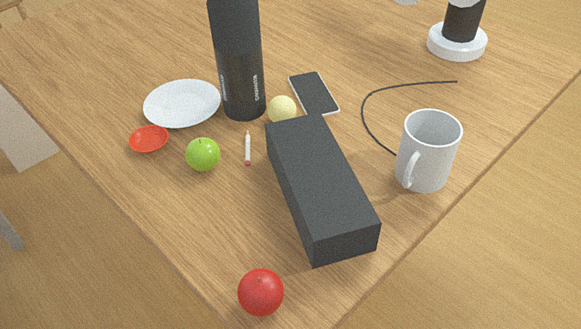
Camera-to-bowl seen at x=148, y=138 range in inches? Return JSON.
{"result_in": 34.6}
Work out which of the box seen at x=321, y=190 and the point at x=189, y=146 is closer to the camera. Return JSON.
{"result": "box seen at x=321, y=190"}
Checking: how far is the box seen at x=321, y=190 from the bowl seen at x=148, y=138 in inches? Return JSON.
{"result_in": 15.1}
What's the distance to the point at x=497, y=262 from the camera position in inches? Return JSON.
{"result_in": 57.9}
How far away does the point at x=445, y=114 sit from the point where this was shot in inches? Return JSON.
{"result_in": 29.5}
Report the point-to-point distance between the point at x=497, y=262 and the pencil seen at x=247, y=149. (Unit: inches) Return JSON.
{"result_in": 40.7}
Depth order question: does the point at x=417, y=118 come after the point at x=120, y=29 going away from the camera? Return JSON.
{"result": false}
